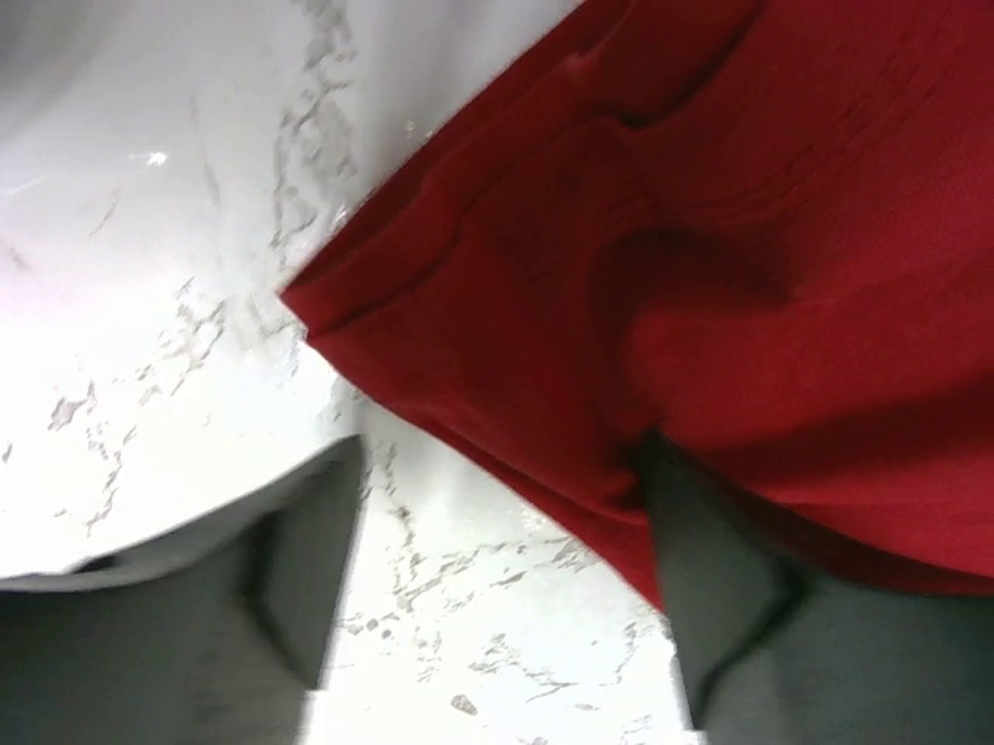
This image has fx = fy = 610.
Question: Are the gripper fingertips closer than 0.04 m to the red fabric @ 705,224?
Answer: No.

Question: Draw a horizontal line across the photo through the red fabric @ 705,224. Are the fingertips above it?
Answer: No.

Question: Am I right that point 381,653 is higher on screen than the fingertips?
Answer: No.

